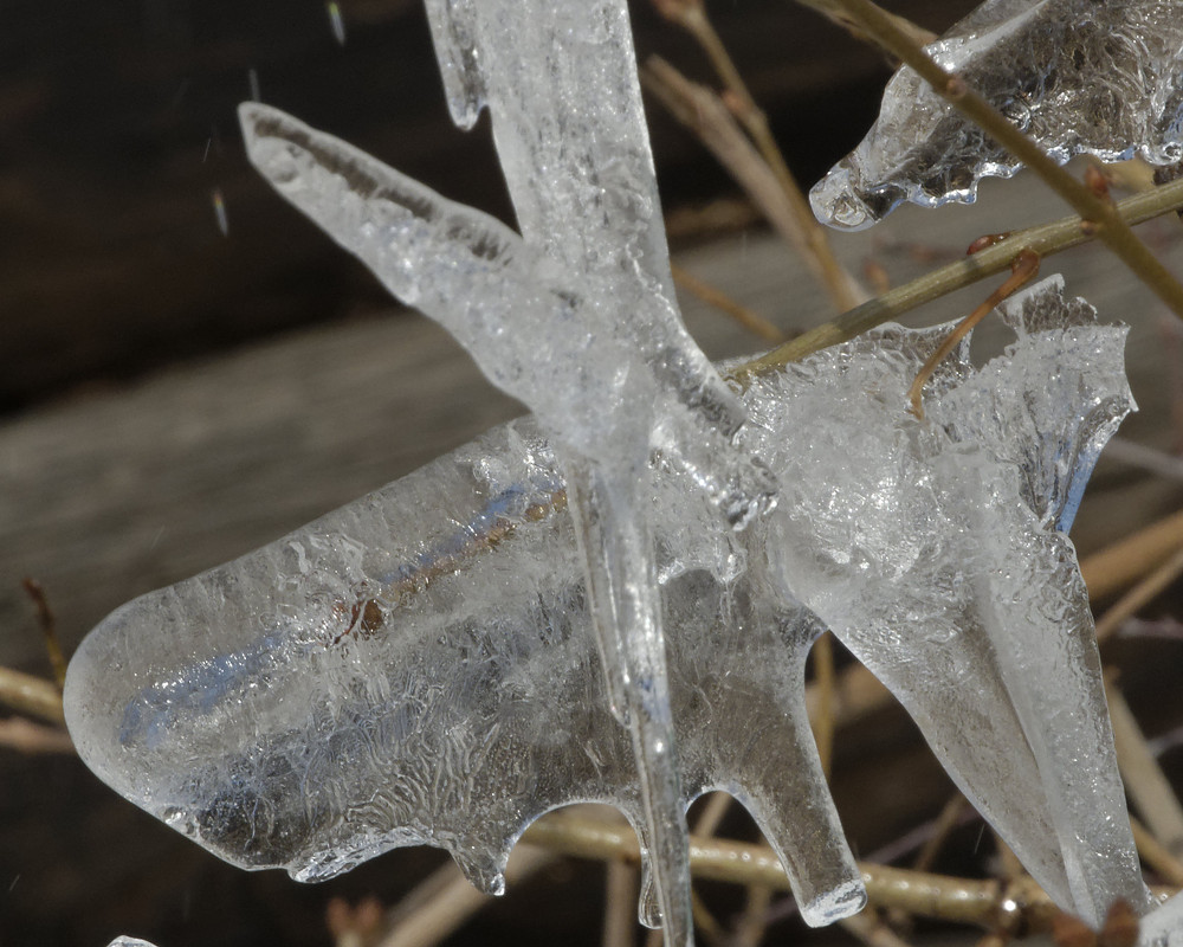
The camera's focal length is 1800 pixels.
**Longest side of the icy crust seen at 512,677 — how long?
(a) 11 centimeters
(b) 20 centimeters**
a

**Length of the straight line joining the frozen twig seen at 767,870 and the icy crust seen at 512,677?
(a) 11 centimeters
(b) 7 centimeters**
b

**Could you estimate how far the icy crust seen at 512,677 is from the camera?
(a) 35 centimeters
(b) 65 centimeters
(c) 121 centimeters
(d) 19 centimeters**
d

